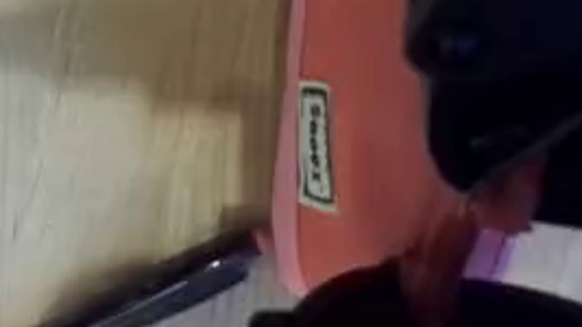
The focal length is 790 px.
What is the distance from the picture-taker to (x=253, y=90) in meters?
0.27

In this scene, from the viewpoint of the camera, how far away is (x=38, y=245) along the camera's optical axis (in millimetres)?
264

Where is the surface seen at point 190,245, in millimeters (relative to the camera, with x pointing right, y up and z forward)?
(-34, -28, 269)

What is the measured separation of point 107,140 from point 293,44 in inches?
3.03

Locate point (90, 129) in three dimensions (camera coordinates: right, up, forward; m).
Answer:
(-0.067, 0.011, 0.262)

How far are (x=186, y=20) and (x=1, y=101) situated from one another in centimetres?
6.7

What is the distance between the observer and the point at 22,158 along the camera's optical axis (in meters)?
0.26

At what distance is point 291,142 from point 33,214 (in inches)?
3.91

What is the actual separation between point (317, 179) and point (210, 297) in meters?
0.08

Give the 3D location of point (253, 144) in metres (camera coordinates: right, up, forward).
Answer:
(-0.013, 0.006, 0.268)

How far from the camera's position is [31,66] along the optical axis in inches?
10.18

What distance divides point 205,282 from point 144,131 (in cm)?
5.4

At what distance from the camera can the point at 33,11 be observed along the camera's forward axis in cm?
25.7

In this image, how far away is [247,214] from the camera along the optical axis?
270mm

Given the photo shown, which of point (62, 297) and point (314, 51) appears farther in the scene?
point (62, 297)

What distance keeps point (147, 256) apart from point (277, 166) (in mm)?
54

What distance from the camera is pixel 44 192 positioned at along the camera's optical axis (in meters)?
0.26

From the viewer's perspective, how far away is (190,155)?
266 mm

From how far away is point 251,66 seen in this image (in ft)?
0.87
